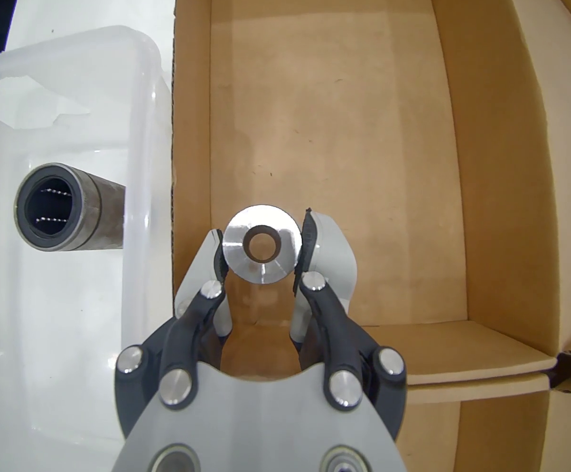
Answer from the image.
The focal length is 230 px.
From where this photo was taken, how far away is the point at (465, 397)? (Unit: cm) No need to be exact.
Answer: 11 centimeters
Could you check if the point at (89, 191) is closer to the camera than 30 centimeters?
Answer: yep
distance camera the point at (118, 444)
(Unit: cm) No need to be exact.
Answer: 18 centimeters
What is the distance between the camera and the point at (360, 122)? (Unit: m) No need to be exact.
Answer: 0.18 meters
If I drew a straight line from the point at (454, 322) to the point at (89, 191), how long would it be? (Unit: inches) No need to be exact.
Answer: 11 inches
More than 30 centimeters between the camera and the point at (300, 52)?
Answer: nope
